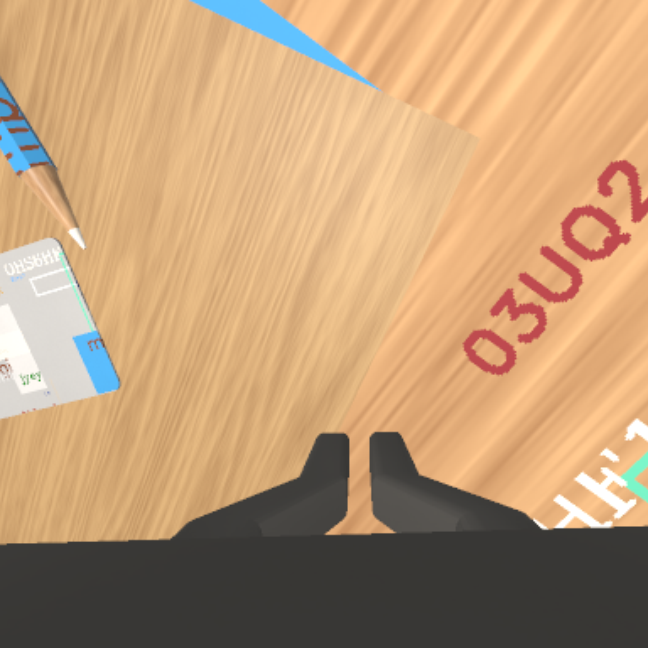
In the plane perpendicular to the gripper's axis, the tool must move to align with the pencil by 9.9 cm to the left and 9.2 cm up.
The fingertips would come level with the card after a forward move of 3.9 cm.
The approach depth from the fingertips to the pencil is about 2.0 cm.
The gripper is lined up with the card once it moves 11.6 cm to the left and 2.6 cm up.
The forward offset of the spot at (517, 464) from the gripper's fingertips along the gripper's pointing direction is 1.6 cm.
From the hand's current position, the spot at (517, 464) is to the right.
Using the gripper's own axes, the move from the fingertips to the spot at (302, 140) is 1.5 cm to the left, 8.6 cm up and 1.6 cm forward.
